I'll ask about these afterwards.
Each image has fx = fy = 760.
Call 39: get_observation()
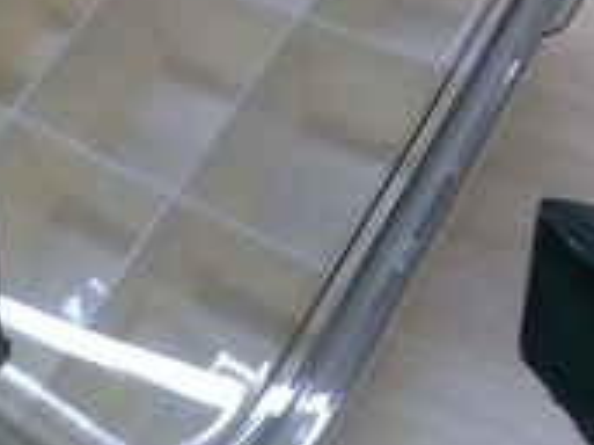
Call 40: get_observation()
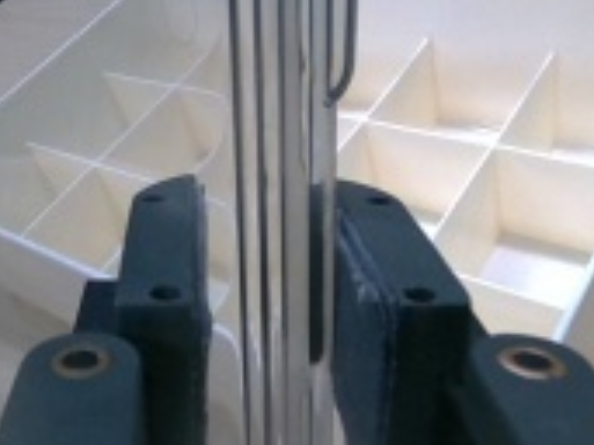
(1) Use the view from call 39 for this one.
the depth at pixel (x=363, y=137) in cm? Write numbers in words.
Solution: Twenty-four centimetres.
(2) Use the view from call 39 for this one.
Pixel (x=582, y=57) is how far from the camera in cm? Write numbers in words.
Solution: Twenty-five centimetres.
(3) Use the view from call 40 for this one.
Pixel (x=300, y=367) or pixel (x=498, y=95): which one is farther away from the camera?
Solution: Pixel (x=498, y=95).
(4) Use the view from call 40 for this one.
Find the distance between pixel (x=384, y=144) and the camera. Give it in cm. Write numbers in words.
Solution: Thirty-three centimetres.
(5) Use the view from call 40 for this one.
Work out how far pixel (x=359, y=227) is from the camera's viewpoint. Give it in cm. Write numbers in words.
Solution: Ten centimetres.
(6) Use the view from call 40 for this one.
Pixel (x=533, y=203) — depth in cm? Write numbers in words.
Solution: Thirty-one centimetres.
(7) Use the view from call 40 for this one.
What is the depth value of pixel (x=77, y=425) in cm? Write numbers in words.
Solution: Six centimetres.
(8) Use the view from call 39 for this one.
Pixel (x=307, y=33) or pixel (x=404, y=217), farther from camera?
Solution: Pixel (x=307, y=33).
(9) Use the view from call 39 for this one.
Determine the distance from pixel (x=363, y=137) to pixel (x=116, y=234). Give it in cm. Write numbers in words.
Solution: Eight centimetres.
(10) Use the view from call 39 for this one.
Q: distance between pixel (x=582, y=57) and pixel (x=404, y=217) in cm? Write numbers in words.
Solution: Fourteen centimetres.
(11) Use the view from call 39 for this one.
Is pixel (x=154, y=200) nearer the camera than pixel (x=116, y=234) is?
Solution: Yes.
